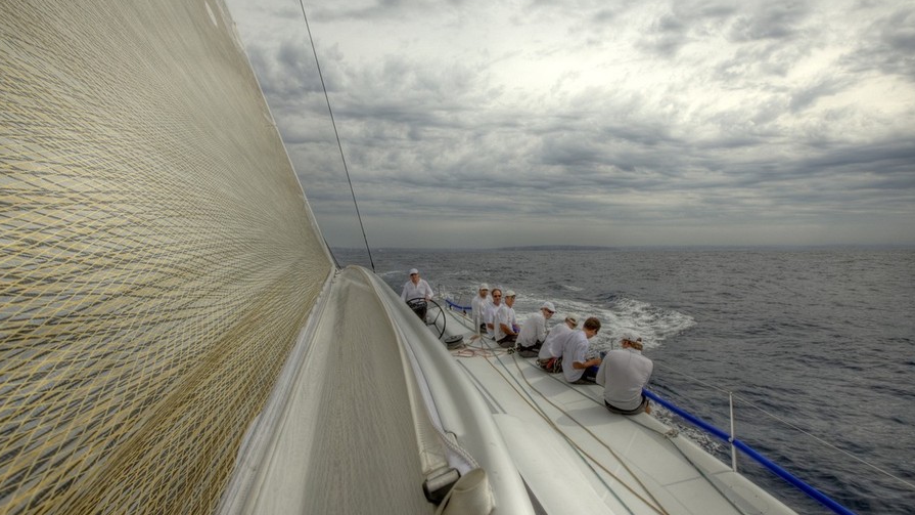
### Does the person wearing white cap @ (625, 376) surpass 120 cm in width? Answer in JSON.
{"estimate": false}

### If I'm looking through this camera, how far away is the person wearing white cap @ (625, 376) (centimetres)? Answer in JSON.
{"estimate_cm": 457.6}

